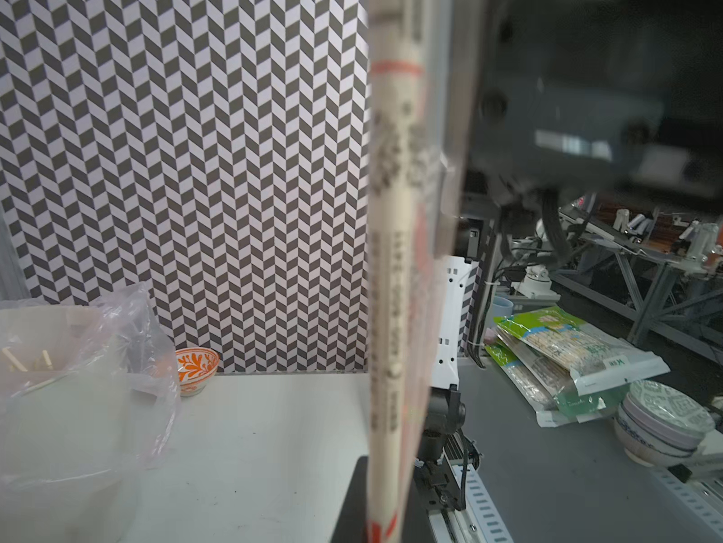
Query: Find the depth of point <35, 245>. Measure in centimetres. Digits only.
Result: 58.4
Query: How far off is point <352, 245> from whoever took this picture? Measure in centimetres. Digits only.
Result: 68.6
Query: What's the z-distance of point <158, 178> from the camera? Measure in centimetres. Digits only.
Result: 58.9
Query: So how far away from us is point <58, 238> in this picture? Measure in centimetres. Digits only.
Result: 58.8
Query: Checking: how far is point <640, 461> from my camera right now? Measure in centimetres. Digits only.
Result: 51.6
